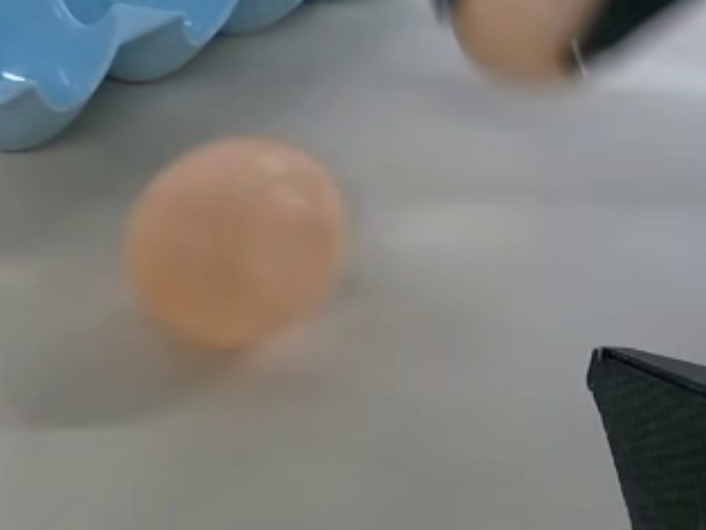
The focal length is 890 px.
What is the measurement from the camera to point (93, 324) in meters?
0.171

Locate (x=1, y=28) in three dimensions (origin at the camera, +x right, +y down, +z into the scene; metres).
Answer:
(-0.083, -0.057, 0.203)

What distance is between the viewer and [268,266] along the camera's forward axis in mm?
154

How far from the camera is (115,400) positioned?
0.167m

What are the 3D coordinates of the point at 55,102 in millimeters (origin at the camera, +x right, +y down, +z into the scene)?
(-67, -37, 195)

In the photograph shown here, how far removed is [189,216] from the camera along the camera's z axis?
153 millimetres

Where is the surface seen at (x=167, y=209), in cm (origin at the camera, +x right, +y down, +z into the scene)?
(-3.3, -1.0, 15.5)

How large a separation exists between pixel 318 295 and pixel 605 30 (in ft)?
0.320

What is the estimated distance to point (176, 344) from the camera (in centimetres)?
17.8

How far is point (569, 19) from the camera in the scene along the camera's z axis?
20.9 cm

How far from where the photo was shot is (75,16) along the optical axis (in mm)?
209

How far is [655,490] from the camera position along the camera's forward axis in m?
0.093

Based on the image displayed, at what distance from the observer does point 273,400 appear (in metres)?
0.181
